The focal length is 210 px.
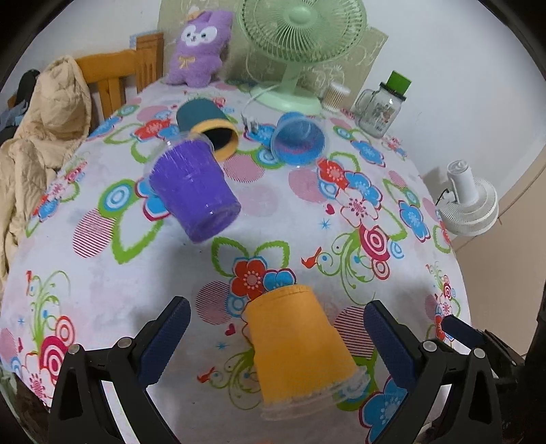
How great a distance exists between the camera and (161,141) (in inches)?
9.89

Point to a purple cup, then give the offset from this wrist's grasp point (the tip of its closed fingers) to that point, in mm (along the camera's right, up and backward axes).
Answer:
[193, 191], offset (-64, 71, -23)

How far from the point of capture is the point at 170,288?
0.162 meters

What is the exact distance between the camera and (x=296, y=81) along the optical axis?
0.373m

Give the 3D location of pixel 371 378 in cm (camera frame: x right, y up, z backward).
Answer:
(9.5, -13.9, -15.8)

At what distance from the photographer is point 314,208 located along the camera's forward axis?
0.250 meters

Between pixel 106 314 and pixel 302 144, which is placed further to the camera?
pixel 302 144

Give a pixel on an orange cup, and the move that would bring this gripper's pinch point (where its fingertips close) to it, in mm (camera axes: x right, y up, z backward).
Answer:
(300,348), offset (15, -29, 21)

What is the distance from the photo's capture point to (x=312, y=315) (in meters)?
0.125

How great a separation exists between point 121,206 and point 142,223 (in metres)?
0.040

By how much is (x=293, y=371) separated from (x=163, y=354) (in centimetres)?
7.0

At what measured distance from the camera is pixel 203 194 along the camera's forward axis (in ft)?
0.509

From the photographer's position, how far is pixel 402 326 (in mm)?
79

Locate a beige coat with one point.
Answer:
[38,137]

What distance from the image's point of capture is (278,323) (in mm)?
122

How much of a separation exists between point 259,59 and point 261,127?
0.959 ft

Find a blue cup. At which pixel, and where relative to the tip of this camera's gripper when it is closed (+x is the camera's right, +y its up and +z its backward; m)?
(299, 140), offset (0.039, 0.192, -0.180)

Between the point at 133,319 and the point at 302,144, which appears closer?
the point at 133,319

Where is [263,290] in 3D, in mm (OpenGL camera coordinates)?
(-10, -46, -183)

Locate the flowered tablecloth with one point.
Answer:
(102,290)

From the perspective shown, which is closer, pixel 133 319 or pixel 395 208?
pixel 133 319

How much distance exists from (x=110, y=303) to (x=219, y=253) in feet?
0.383

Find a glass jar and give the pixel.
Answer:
(382, 106)
